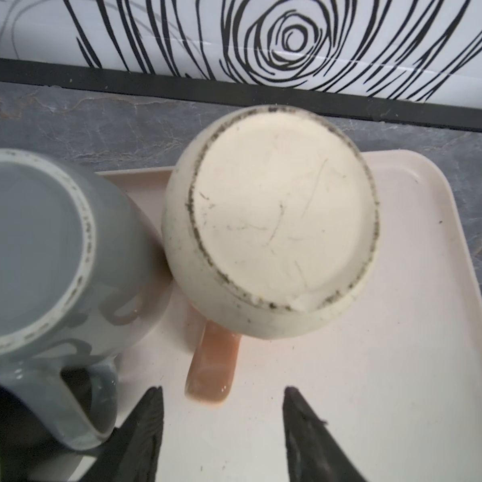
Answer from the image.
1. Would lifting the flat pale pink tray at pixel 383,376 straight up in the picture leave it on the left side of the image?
no
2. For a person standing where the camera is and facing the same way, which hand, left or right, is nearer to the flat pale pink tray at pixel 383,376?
right
